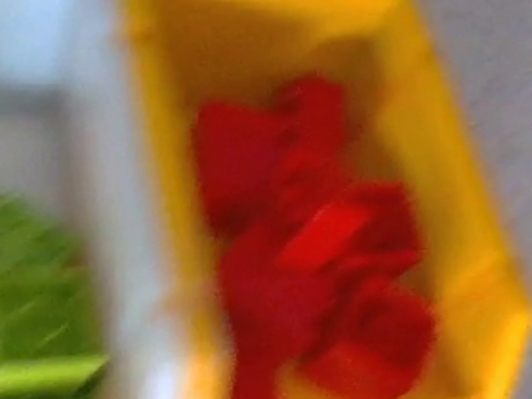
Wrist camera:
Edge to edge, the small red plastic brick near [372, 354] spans 3.5 cm.
